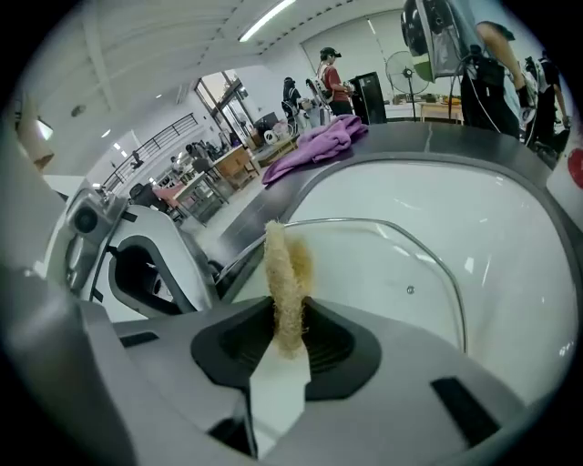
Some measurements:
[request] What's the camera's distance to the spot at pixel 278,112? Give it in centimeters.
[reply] approx. 356.1 cm
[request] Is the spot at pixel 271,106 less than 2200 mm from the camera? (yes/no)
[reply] no
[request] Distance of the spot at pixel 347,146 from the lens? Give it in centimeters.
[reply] approx. 18.1 cm
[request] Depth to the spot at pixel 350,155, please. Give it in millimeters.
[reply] approx. 177 mm
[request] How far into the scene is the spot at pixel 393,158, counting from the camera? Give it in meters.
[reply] approx. 0.146 m
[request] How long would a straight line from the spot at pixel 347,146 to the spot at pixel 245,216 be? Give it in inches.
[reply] approx. 7.3 in
